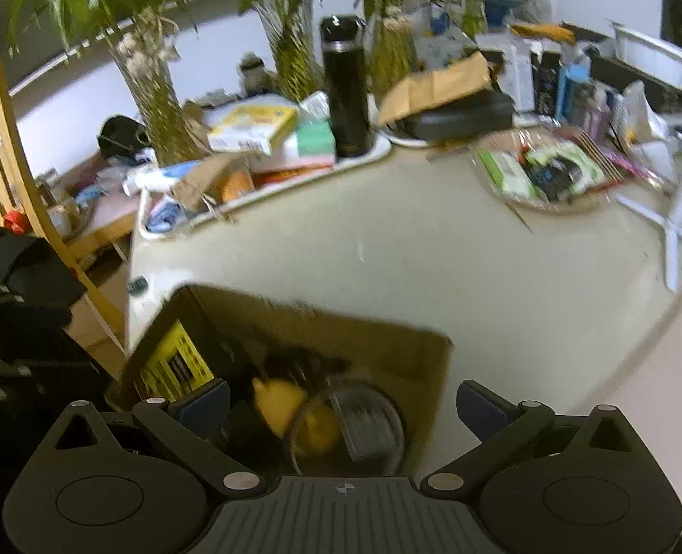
Estimate the distance between the camera and the point at (262, 401). Give it in inches. Answer in a sentence.
It's 9.1 inches away.

how far apart the point at (170, 541) and the point at (525, 260)
Give it in inches. Tell me briefly.
Close to 16.4 inches.

Need depth of the point at (525, 260) from the camera. Give it in inches. Tell me briefly.
Estimated at 14.5 inches.

Camera distance of the point at (382, 376), in inches? Answer in a sentence.
It's 11.2 inches away.

Q: distance between the point at (498, 388) and the point at (262, 401), in inches? Tell me briefly.
Around 7.8 inches.

Can you tell how far the point at (326, 153) is from the camera, in inches? Answer in a sentence.
The camera is 20.5 inches from the point at (326, 153).

So is the point at (498, 388) further from the camera than 23 inches, would you say? Reply YES or NO.
NO.

